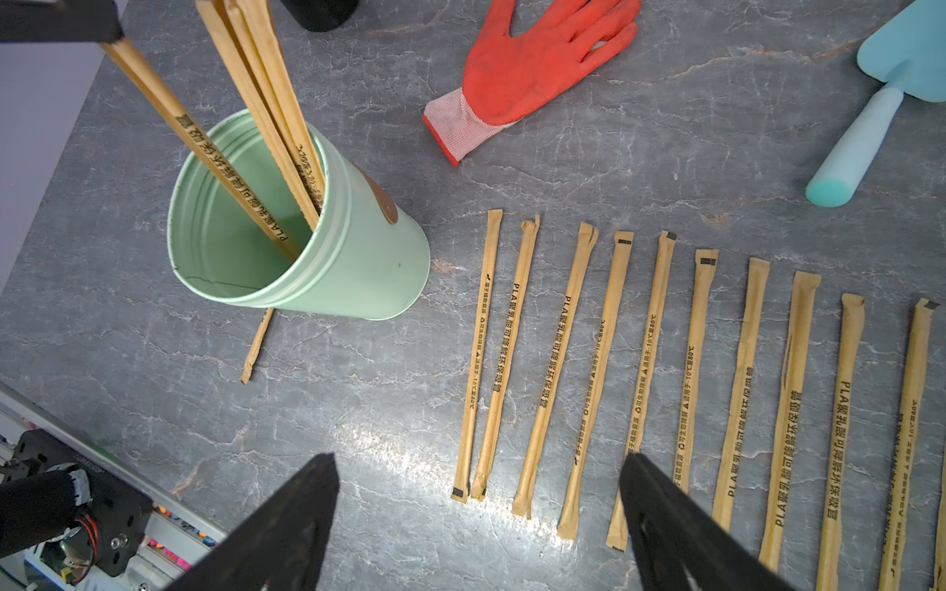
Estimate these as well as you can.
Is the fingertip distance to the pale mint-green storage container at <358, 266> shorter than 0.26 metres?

Yes

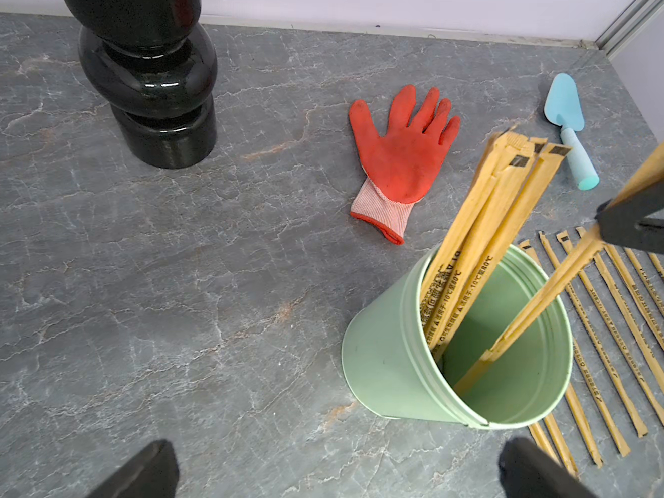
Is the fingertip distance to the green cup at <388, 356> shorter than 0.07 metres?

No

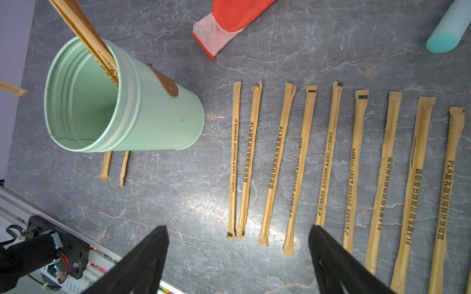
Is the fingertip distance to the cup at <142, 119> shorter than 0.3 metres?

Yes

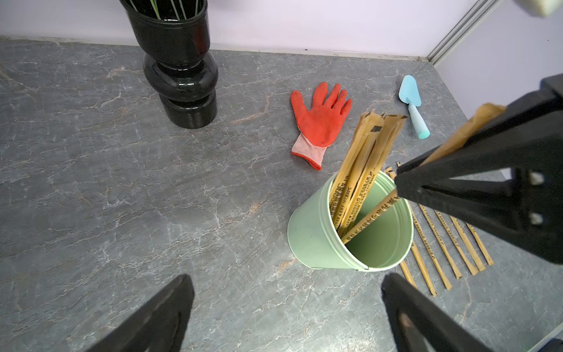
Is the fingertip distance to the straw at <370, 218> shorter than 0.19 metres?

Yes

